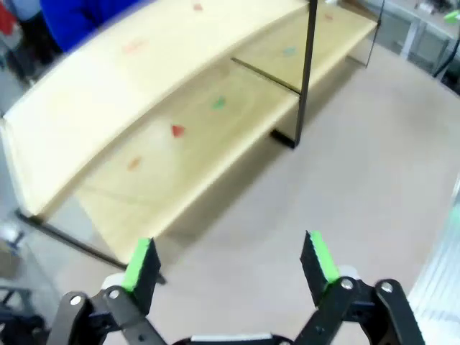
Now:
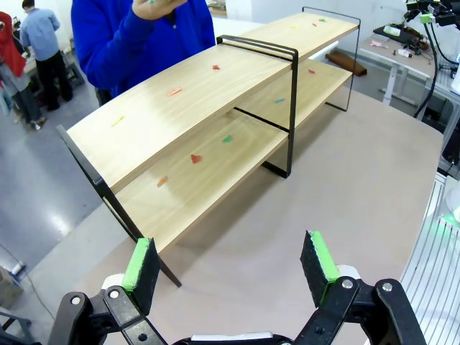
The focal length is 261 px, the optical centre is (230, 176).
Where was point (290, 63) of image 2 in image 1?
[305, 3]
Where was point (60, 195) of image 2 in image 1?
hidden
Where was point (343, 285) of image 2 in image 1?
on the gripper
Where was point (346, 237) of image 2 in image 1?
[364, 228]
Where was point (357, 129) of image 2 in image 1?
[380, 89]
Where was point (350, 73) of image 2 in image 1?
[375, 23]
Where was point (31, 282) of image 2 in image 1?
[29, 249]
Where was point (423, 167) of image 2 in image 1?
[452, 144]
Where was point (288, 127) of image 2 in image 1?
[300, 88]
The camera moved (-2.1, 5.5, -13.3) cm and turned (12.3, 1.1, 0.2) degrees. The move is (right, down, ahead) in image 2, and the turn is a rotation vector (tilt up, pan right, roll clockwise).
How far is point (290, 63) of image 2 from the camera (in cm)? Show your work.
Match in image 1: (305, 3)
Lens distortion: too large to triangulate
Depth ≈ 45.5 cm
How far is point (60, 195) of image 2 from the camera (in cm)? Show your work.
Match in image 1: hidden, so can't triangulate
Depth ≈ 197.0 cm
